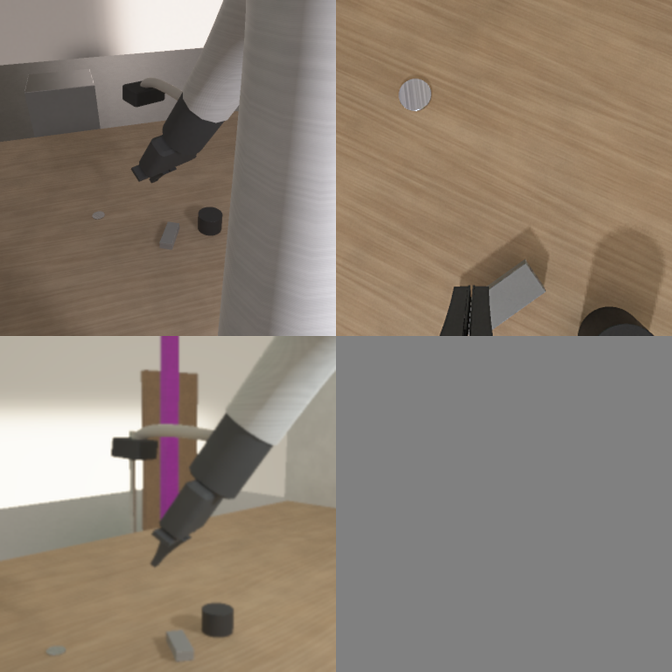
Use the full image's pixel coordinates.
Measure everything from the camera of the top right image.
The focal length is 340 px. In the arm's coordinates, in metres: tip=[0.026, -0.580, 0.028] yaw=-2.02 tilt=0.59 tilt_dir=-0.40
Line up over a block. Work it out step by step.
Block: pixel (512, 292)
Spot straight below the gripper: (490, 249)
Error right in the image ≈ 0.015 m
Error up in the image ≈ -0.025 m
Image right, in the arm's axes = (cos(yaw), sin(yaw)) = (cos(-2.02), sin(-2.02)) = (-0.434, -0.901)
Image up, in the arm's axes = (-sin(yaw), cos(yaw)) = (0.901, -0.434)
Move = error right × image right + error up × image up = 0.015 × (-0.434, -0.901) + (-0.025) × (0.901, -0.434) = (-0.029, -0.003) m
Goal = tip + move = (0.026, -0.580) + (-0.029, -0.003) = (-0.003, -0.583) m
Length of the move = √((-0.029)² + (-0.003)²) = 0.029 m
Lined up already (within 0.02 m)? 0.029 ≥ 0.02, so no
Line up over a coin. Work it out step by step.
Coin: pixel (414, 94)
Spot straight below the gripper: (490, 249)
Error right in the image ≈ -0.053 m
Error up in the image ≈ 0.106 m
Image right, in the arm's axes = (cos(yaw), sin(yaw)) = (cos(-2.02), sin(-2.02)) = (-0.434, -0.901)
Image up, in the arm's axes = (-sin(yaw), cos(yaw)) = (0.901, -0.434)
Move = error right × image right + error up × image up = -0.053 × (-0.434, -0.901) + 0.106 × (0.901, -0.434) = (0.119, 0.002) m
Goal = tip + move = (0.026, -0.580) + (0.119, 0.002) = (0.145, -0.578) m
Length of the move = √(0.119² + 0.002²) = 0.119 m
Lined up already (within 0.02 m)? 0.119 ≥ 0.02, so no
